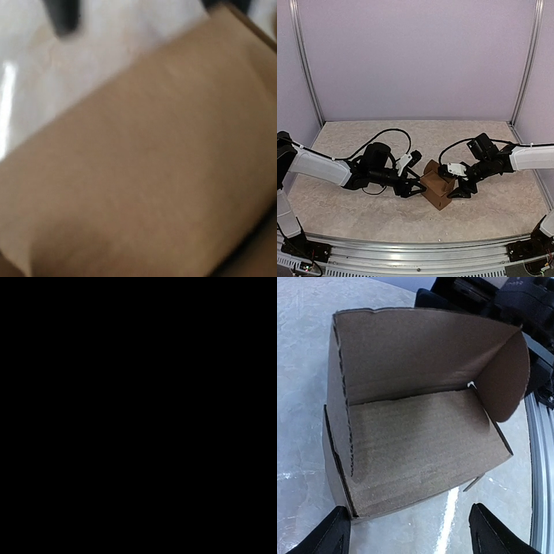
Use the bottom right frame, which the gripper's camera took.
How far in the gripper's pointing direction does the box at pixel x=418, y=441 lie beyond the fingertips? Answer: 3.3cm
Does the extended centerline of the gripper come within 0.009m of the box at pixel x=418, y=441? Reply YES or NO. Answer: NO
